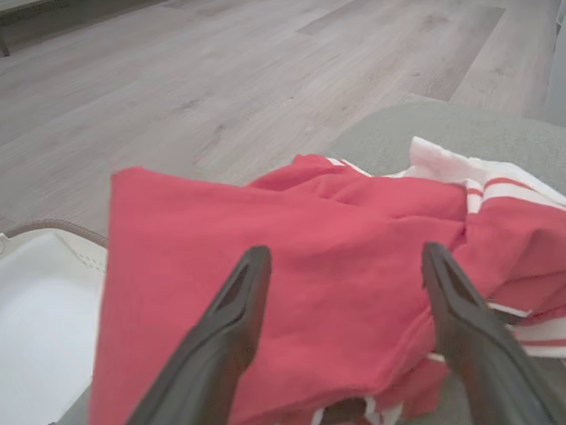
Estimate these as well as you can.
viewer distance to the pale wooden floor at [156, 80]: 51.0 inches
point [352, 114] depth: 42.4 inches
line length point [352, 114] to the pale wooden floor at [156, 80]: 25.4 inches
sensor-to-point [8, 338] distance: 20.5 inches
point [530, 323]–point [188, 393] distance: 5.2 inches
depth to point [530, 323]: 5.3 inches
camera depth of point [41, 342]: 20.2 inches
farthest of point [188, 393] and point [352, 11]: point [352, 11]
